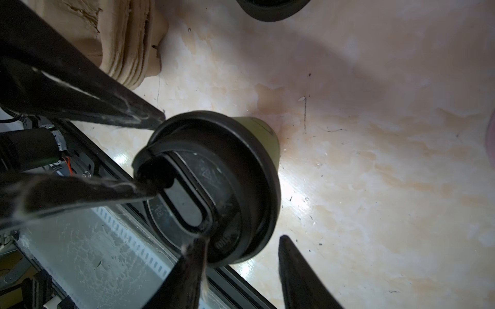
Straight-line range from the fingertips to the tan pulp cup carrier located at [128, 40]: 6.8 inches.
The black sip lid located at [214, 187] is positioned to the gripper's left.
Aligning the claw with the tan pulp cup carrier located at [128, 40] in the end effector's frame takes 3.7 inches left and 3.8 inches up.
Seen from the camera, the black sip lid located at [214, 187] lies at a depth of 3.2 inches.
